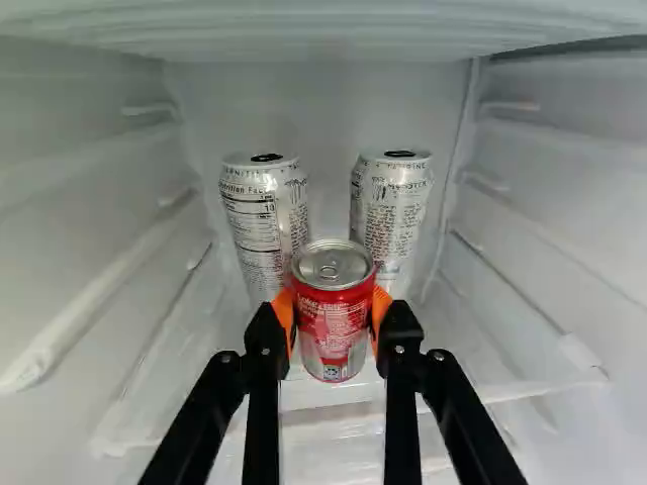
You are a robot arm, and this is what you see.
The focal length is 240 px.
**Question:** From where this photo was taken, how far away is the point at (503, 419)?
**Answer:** Approx. 29.3 cm

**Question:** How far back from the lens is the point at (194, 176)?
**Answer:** Approx. 31.7 cm

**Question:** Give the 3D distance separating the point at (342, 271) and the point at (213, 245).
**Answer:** Approx. 28.7 cm

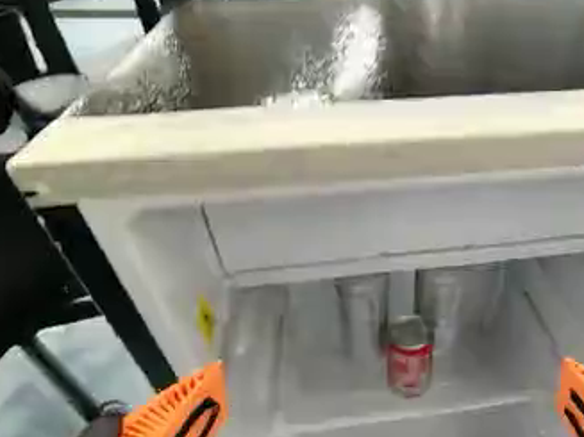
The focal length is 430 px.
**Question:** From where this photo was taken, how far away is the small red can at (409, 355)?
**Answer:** Approx. 45.4 cm

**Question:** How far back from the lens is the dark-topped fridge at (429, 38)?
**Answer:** Approx. 31.7 cm

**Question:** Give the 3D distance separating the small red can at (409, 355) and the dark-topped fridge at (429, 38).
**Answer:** Approx. 31.9 cm

